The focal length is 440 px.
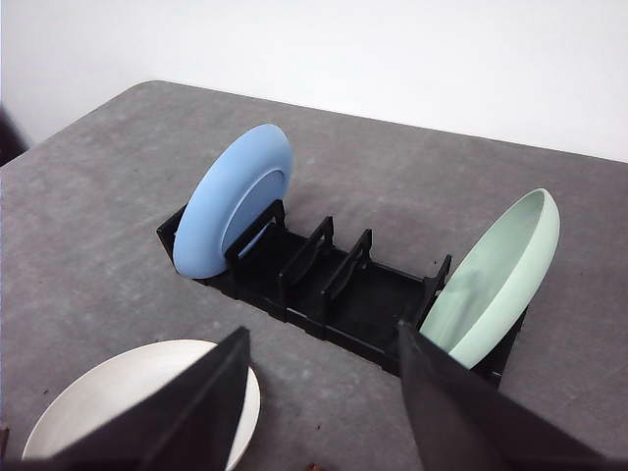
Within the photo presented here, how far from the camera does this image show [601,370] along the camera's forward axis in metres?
0.43

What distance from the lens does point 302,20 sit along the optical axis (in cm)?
74.6

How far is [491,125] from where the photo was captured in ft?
2.31

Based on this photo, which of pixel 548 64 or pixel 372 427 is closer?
pixel 372 427

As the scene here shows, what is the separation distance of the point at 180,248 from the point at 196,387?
1.212ft

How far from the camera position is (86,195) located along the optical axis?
2.366 feet

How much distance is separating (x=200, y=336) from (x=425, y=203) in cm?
34.5

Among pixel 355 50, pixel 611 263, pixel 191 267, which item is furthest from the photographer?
pixel 355 50

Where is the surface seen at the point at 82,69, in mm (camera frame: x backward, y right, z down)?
(-1119, -601, -414)

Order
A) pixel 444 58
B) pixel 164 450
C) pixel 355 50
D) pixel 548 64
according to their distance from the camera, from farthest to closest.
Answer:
pixel 355 50 > pixel 444 58 > pixel 548 64 > pixel 164 450

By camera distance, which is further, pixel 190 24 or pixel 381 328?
pixel 190 24

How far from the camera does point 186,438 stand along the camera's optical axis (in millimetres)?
78

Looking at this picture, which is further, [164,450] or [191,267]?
[191,267]

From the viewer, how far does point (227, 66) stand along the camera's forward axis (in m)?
0.89

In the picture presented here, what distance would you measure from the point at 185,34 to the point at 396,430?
823mm

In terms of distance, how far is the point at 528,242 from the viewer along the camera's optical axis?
11.98 inches

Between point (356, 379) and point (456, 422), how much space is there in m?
0.38

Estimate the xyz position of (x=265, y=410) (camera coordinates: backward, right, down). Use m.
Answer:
(-0.434, -0.056, 0.172)

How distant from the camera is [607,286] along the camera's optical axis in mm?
495

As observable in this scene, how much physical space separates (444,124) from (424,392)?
2.313ft

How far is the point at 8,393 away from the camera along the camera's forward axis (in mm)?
475

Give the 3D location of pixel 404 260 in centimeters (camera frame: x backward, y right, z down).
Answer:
(-55.4, 10.3, 3.3)

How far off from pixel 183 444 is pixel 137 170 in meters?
0.76
